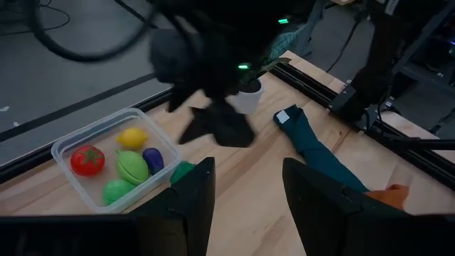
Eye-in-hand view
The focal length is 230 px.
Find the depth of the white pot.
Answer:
58.0cm
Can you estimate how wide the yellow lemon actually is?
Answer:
4.7cm
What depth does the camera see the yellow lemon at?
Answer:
46.5cm
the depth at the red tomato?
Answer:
40.6cm
